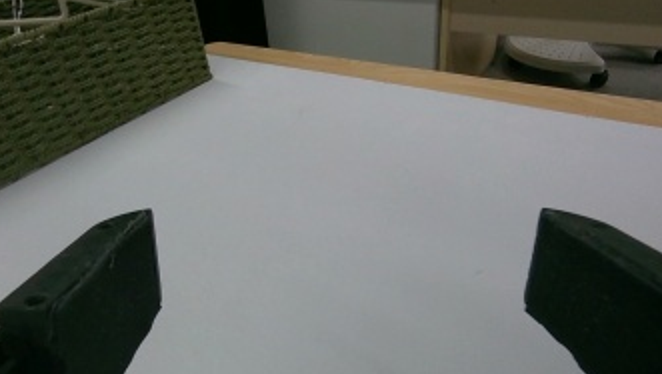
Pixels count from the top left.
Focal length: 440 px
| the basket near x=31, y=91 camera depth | 39 cm. |
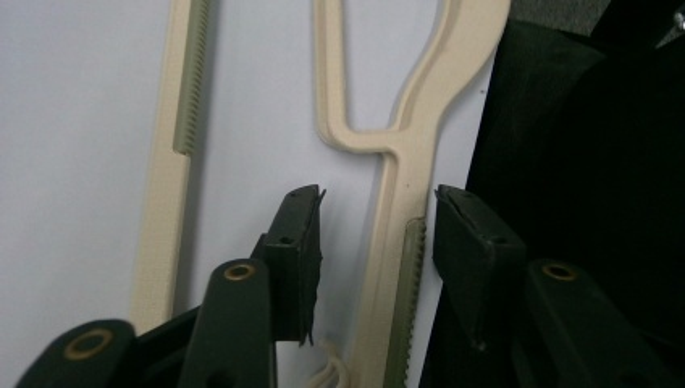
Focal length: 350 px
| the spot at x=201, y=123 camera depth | 13 cm. |
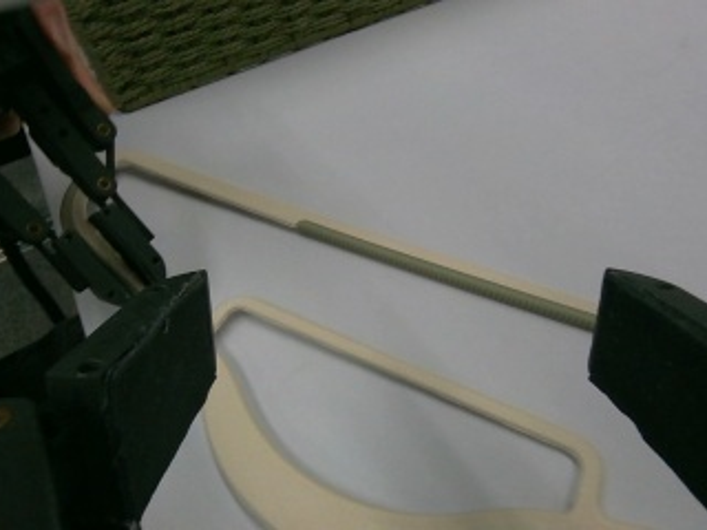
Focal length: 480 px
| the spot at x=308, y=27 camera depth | 36 cm. |
